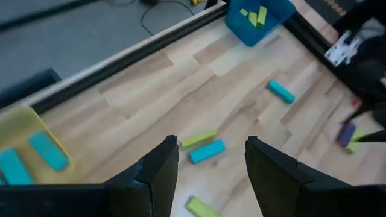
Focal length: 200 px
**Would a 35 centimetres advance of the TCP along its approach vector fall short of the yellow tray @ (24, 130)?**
No.

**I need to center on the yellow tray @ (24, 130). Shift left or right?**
left

